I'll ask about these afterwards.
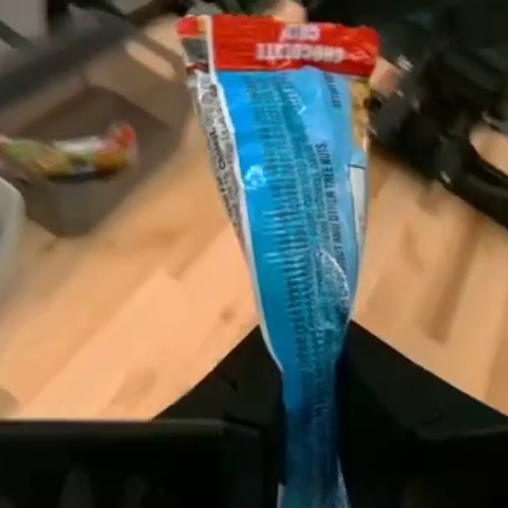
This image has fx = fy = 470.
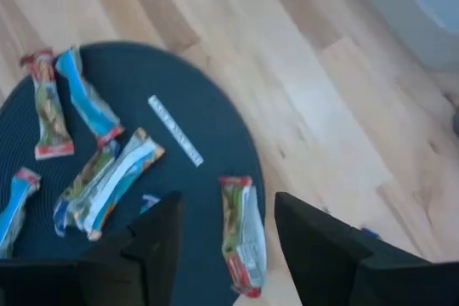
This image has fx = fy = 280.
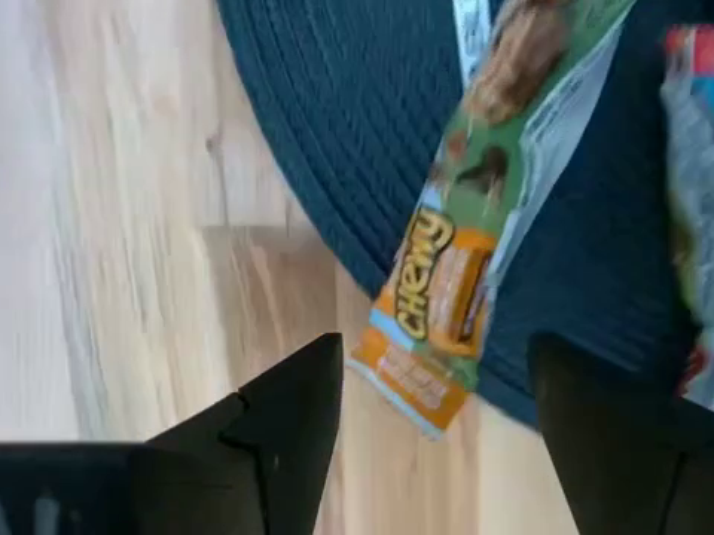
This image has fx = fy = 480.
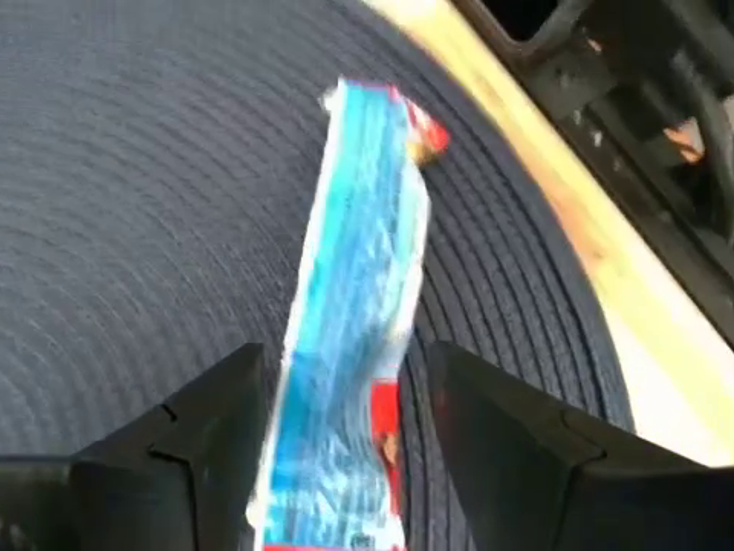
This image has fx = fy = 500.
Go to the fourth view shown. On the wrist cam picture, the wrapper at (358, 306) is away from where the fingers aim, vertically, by 1.3 cm up.
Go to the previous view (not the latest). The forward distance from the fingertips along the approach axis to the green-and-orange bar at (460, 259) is 1.6 cm.
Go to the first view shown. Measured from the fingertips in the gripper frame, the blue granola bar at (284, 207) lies 0.7 cm left, 3.5 cm up and 1.5 cm back.
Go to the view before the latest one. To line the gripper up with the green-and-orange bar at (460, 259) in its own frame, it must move 1.8 cm up.
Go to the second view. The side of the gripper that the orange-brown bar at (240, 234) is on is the right.
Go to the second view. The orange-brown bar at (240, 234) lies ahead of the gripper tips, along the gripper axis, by 13.6 cm.
